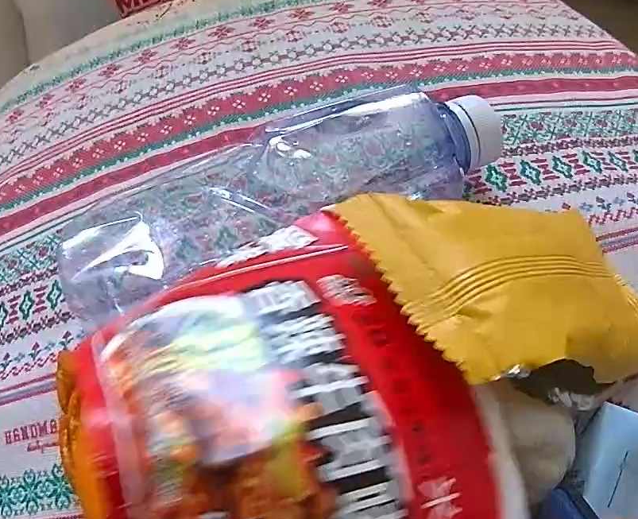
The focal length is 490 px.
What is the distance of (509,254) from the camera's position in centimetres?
12.0

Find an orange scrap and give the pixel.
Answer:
[75,438]

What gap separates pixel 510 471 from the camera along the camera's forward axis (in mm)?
88

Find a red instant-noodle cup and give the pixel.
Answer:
(298, 486)

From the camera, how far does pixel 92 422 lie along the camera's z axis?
0.276 ft

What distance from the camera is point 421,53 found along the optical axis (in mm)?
279

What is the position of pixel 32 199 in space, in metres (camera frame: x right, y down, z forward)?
(-0.170, -0.044, 0.257)

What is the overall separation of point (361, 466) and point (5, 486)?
0.172 meters

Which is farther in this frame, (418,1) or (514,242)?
(418,1)

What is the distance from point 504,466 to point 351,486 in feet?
0.107

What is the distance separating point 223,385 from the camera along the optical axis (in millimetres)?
90

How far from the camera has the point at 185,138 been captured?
0.843 ft

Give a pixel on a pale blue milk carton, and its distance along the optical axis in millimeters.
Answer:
[622, 493], 108 millimeters

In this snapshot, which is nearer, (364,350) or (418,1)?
(364,350)

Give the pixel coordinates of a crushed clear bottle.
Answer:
[312,169]

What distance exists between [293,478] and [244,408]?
0.016 m

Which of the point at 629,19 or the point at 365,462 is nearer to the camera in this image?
the point at 365,462

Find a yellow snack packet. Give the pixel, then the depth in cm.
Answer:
[505, 286], 11.0 cm

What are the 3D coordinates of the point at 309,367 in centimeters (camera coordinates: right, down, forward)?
(-0.2, 2.1, 9.3)

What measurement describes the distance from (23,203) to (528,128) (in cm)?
28.4

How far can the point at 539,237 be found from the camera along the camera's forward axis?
0.434ft

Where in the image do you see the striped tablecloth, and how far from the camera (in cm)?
(219,72), 28.7 cm

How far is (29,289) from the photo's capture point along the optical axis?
0.703ft
